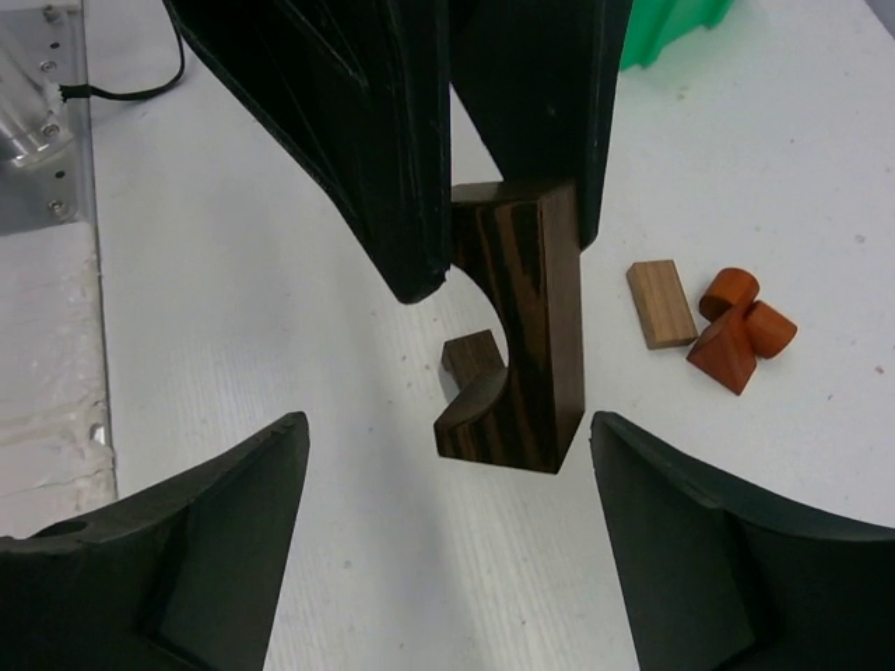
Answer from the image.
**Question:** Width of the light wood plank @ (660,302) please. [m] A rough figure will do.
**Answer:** 0.03m.

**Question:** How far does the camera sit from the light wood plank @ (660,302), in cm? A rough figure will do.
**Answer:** 36cm.

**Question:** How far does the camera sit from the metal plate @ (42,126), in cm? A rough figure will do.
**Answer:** 37cm.

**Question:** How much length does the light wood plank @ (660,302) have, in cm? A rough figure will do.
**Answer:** 6cm.

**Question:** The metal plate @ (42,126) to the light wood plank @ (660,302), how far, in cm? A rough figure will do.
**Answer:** 43cm.

